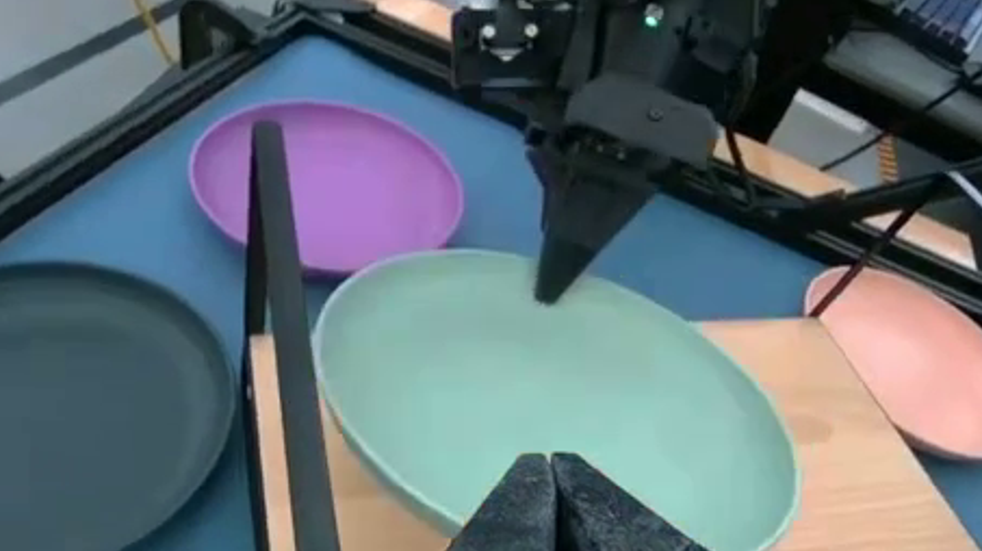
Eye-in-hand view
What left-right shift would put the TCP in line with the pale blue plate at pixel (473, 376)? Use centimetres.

left 1.7cm

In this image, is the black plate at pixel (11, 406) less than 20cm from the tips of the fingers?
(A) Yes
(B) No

B

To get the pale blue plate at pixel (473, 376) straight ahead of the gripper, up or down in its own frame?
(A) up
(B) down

B

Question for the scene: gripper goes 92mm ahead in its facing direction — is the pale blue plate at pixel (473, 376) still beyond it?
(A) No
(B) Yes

B

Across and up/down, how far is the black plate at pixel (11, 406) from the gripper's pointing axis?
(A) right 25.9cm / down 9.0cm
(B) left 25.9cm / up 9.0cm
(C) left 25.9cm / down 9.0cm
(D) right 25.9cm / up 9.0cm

C

